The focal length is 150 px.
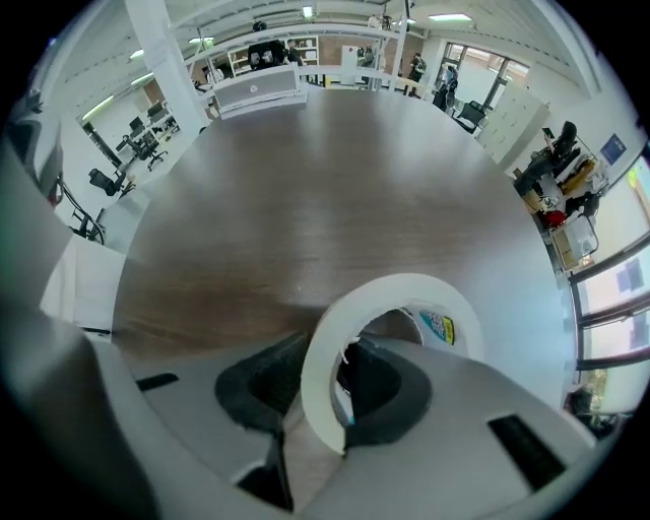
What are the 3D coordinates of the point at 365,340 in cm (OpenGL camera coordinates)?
(2.4, -5.1, -8.4)

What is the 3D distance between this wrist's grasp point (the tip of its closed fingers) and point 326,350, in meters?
0.029

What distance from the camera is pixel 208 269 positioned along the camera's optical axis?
0.144 meters

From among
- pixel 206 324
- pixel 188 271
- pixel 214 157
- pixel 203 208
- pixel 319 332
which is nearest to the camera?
pixel 319 332

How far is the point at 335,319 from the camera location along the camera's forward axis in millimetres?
80

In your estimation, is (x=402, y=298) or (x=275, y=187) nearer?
(x=402, y=298)

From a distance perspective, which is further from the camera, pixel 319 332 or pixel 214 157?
pixel 214 157

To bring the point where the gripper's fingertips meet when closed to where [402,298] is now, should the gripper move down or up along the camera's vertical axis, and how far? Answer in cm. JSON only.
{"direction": "up", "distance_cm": 2.8}

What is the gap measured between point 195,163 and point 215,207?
18.2 centimetres

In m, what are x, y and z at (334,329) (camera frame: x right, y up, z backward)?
(0.005, -0.040, -0.079)

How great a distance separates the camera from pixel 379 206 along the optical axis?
170mm

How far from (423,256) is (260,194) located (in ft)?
0.677

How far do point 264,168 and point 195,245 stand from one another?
0.479ft

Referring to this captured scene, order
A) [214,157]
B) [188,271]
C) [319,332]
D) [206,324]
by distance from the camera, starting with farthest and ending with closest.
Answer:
[214,157], [188,271], [206,324], [319,332]

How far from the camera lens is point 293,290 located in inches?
5.32

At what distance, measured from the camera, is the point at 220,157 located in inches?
8.94

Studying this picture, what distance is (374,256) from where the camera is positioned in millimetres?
146

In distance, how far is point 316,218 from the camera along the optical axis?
0.164m

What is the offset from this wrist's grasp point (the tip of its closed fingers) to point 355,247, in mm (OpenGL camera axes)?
(38, 62, -44)

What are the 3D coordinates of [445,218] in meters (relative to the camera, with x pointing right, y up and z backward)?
(0.153, 0.048, -0.163)

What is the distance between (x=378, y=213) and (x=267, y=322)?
6.29 inches

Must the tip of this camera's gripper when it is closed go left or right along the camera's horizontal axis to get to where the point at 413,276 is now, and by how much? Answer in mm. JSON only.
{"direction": "right", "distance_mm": 61}

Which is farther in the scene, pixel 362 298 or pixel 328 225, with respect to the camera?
pixel 328 225

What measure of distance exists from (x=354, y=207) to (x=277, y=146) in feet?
0.614

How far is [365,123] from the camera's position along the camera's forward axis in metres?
0.262

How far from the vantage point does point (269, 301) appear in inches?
5.19
